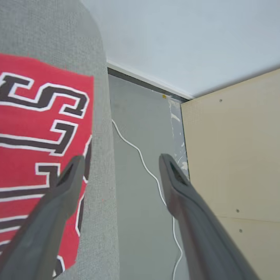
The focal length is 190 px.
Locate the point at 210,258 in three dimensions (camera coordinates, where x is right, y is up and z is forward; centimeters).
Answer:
(2.3, -3.9, 6.0)

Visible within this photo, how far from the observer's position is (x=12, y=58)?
18.5 centimetres

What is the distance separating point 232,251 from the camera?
0.199 ft

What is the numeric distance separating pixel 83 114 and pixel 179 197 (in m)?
0.183

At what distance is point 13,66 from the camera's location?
0.183 meters

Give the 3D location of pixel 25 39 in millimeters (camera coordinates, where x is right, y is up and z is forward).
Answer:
(-123, 108, 203)

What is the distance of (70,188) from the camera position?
8.2 centimetres

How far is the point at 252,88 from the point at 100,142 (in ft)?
2.592

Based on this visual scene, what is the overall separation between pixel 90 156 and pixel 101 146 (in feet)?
0.085

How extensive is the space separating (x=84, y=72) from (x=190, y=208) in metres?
0.237

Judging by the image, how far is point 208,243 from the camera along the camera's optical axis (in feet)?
0.212

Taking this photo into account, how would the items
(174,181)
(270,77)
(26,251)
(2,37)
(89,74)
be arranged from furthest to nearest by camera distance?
(270,77) → (89,74) → (2,37) → (174,181) → (26,251)

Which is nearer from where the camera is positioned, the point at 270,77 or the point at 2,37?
the point at 2,37

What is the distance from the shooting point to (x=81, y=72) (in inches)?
10.07

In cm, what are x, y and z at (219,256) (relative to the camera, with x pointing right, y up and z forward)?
(2.6, -3.7, 6.0)

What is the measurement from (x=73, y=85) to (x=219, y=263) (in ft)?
0.744

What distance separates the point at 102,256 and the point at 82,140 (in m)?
0.146

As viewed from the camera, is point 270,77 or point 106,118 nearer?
point 106,118

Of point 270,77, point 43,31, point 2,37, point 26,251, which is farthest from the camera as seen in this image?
point 270,77

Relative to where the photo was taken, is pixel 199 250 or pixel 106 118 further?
pixel 106 118

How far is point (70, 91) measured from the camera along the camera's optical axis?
22.5 cm

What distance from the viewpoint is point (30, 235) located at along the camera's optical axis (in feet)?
0.187

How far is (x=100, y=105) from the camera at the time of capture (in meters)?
0.275
